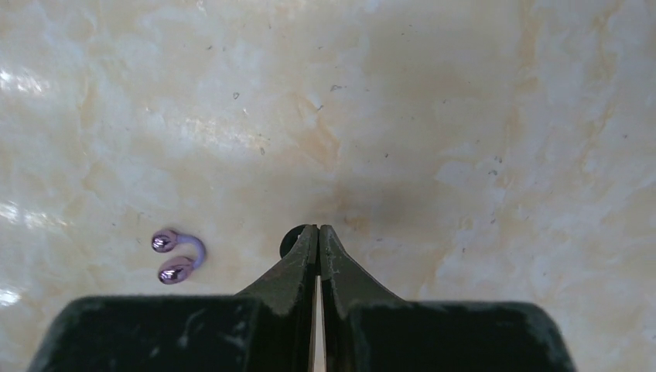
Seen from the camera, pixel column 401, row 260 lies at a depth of 7.4 in.
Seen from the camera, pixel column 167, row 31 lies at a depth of 5.7 in.
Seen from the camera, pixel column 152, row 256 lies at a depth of 7.6 in.
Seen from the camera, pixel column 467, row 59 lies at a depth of 5.7 in.
